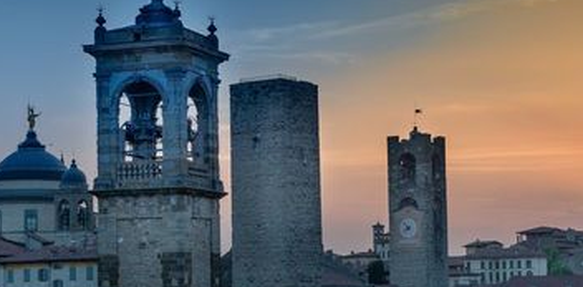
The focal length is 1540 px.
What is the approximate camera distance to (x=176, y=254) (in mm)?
40744

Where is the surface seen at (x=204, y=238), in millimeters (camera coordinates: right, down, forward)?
(-2346, 2548, 41599)

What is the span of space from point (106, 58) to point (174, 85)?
2.19 m

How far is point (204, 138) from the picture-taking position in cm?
4266

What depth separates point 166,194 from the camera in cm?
4095

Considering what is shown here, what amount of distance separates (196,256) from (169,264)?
2.55ft

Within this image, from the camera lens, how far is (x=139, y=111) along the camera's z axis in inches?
1679

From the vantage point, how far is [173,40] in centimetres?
4140

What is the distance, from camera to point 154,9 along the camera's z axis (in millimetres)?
42562

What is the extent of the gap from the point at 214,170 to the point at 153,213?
8.31 feet

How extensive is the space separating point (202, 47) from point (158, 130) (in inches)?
102

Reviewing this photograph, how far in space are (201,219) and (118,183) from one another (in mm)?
2420

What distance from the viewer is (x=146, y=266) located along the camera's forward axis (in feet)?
134

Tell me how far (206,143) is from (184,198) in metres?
2.32

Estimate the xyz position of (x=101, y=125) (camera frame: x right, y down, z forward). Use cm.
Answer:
(-517, -50, 4207)

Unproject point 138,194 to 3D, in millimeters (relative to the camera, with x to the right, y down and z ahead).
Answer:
(-4084, 1369, 41126)

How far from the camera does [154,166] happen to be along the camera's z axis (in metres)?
41.3

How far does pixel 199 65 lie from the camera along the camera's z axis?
42.4 m
